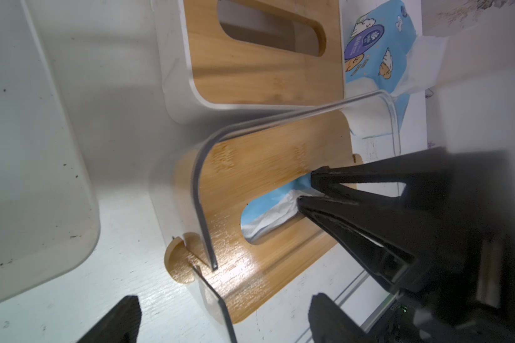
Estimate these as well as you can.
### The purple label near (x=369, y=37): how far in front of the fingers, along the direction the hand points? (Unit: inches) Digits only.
10.3

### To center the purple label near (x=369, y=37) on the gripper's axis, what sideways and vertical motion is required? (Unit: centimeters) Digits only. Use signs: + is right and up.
18.6, 12.5

